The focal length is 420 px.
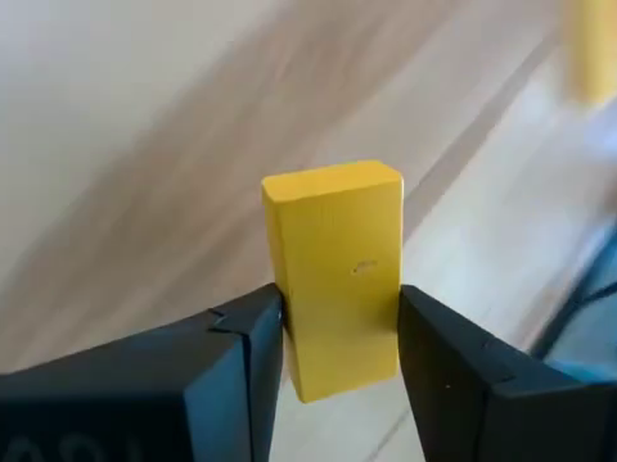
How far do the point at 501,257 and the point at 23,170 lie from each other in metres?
0.22

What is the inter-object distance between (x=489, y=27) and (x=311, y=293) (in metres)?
0.17

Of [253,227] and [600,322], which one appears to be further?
[600,322]

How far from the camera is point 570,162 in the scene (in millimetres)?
245

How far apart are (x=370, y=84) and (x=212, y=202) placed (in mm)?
79

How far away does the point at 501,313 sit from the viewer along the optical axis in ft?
0.77

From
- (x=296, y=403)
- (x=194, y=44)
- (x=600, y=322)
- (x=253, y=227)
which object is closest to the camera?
(x=194, y=44)

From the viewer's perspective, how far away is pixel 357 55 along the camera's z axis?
16.1cm

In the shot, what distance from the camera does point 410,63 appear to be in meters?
0.17

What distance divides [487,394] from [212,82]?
11.8 cm

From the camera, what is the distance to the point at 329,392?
4.18 inches

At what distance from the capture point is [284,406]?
0.17 metres

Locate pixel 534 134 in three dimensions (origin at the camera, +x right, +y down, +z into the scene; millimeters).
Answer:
(120, -52, 223)

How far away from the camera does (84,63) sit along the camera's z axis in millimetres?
116

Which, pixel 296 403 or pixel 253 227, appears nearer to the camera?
pixel 253 227

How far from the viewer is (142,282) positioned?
0.439 ft

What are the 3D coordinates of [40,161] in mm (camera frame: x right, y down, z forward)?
(-75, -20, 114)

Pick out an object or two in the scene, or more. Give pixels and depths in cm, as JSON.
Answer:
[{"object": "yellow block", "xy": [334, 275], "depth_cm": 9.2}]
